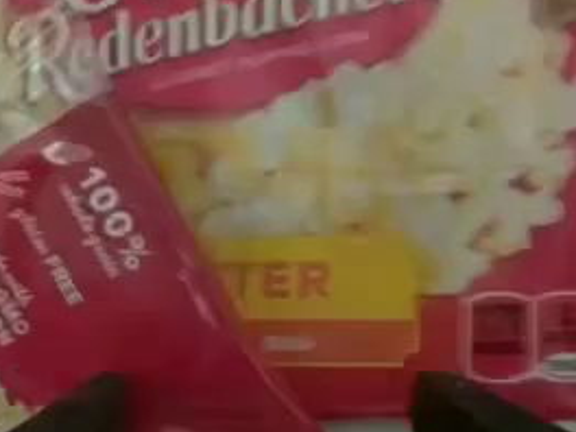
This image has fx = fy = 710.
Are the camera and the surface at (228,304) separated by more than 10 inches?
no
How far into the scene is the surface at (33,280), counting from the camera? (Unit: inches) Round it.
Approximately 4 inches.
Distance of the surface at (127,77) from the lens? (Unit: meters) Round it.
Roughly 0.11 meters from the viewpoint.
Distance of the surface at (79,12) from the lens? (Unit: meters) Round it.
Maybe 0.11 meters.
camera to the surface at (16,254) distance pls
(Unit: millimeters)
100 millimeters from the camera.
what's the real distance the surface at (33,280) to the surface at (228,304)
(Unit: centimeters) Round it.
Best guess: 3 centimeters.
